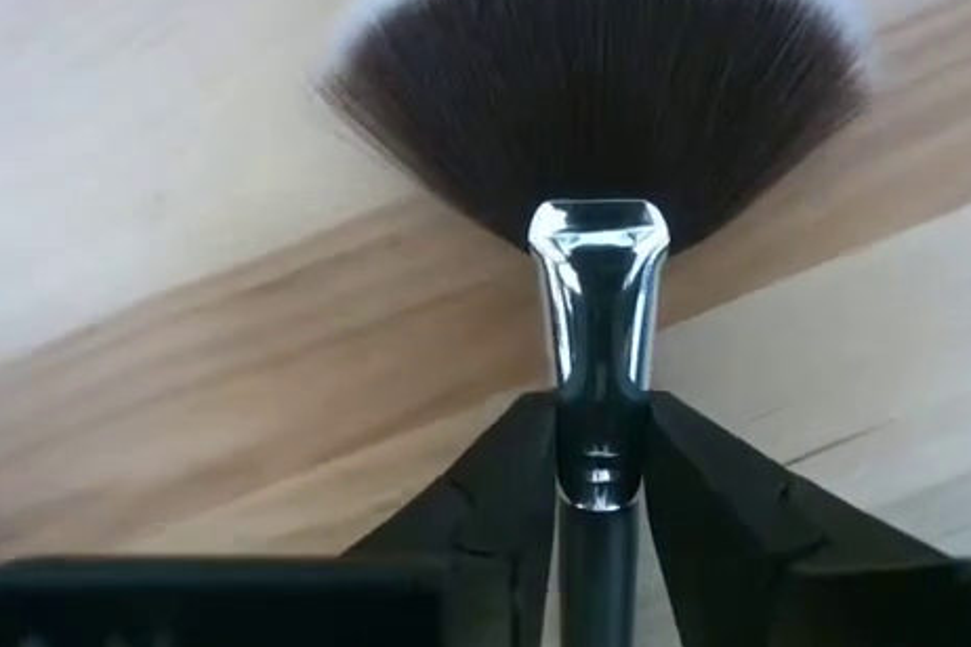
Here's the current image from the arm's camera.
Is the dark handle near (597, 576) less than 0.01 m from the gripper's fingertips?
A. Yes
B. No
B.

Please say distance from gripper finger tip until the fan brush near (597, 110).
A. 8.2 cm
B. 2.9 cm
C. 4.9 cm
C.

